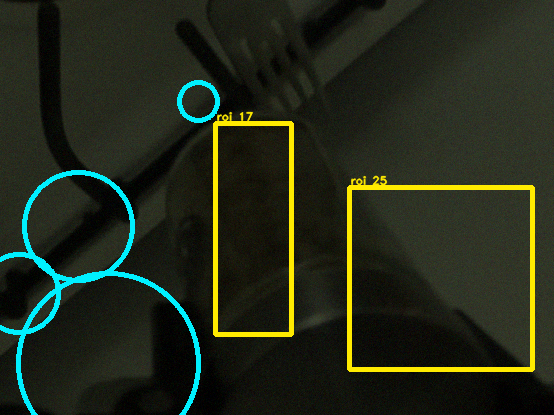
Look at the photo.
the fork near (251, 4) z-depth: 11.9 inches
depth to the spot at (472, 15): 15.6 inches
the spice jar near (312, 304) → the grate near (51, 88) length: 6.8 inches
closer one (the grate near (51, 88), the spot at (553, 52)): the grate near (51, 88)
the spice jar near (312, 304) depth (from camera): 5.2 inches
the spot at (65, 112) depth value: 13.3 inches
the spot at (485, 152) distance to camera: 15.3 inches
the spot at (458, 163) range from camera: 15.3 inches
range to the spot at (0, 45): 12.4 inches
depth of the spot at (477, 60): 15.5 inches
